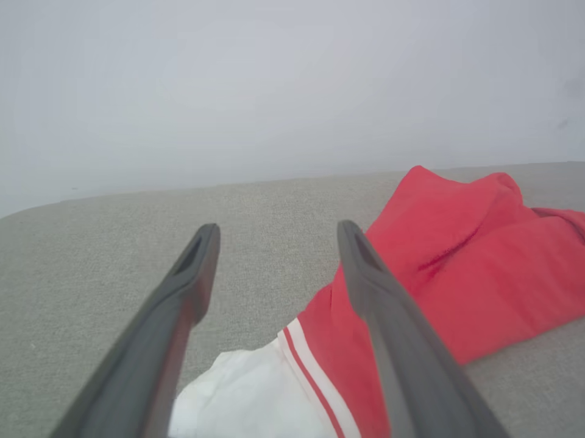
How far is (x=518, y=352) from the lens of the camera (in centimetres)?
22.3

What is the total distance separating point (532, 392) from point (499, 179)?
0.761ft

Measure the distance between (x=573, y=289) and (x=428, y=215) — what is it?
5.15 inches

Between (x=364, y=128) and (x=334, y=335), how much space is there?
1.666 feet

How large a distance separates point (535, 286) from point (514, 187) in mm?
162

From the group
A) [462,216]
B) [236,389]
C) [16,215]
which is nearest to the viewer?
[236,389]

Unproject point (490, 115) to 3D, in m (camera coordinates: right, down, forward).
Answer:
(0.442, -0.231, 0.647)

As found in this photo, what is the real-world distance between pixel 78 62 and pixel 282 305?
529mm

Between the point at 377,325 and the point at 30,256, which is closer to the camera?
the point at 377,325

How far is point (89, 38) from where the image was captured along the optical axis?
45.6 cm

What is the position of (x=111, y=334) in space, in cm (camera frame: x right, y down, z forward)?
(-14.4, 9.2, 23.5)

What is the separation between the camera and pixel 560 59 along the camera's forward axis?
597 mm

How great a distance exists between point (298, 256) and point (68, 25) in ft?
1.69

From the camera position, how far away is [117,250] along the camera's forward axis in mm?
319

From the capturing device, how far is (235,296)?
264 millimetres

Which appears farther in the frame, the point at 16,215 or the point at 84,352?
the point at 16,215

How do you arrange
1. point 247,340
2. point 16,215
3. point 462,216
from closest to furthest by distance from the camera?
point 247,340
point 462,216
point 16,215

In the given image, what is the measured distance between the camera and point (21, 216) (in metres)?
0.41

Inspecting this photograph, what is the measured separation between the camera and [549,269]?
0.24 meters

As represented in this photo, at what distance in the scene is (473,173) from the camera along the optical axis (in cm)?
48.2

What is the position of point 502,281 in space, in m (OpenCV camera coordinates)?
(0.166, 0.050, 0.233)

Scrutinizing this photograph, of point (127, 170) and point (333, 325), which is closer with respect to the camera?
point (333, 325)

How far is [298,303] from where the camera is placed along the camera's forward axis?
25.8cm
